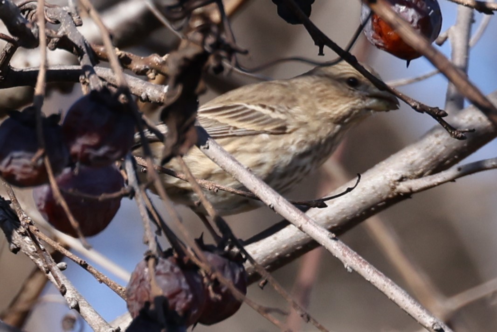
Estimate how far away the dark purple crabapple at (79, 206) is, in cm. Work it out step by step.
Endpoints: (33, 197), (121, 197)
Actual span ≈ 3.1 cm
Apparent span = 121 - 33 = 88 px
Focal length ≈ 8070 px
Distance = focal length * actual span / apparent span = 8070 * 3.1 / 88 = 284.3 cm
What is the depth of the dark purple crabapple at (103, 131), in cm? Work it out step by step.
Endpoints: (102, 88), (102, 166)
Actual span ≈ 2.7 cm
Apparent span = 166 - 88 = 78 px
Distance = focal length * actual span / apparent span = 8070 * 2.7 / 78 = 279.3 cm
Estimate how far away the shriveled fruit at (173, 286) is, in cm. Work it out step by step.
Endpoints: (125, 292), (205, 292)
Actual span ≈ 2.8 cm
Apparent span = 205 - 125 = 80 px
Distance = focal length * actual span / apparent span = 8070 * 2.8 / 80 = 282.4 cm
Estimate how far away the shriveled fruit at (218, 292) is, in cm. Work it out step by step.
Endpoints: (215, 252), (208, 325)
Actual span ≈ 2.5 cm
Apparent span = sqrt((215 - 208)^2 + (325 - 252)^2) = 73 px
Distance = focal length * actual span / apparent span = 8070 * 2.5 / 73 = 276.4 cm
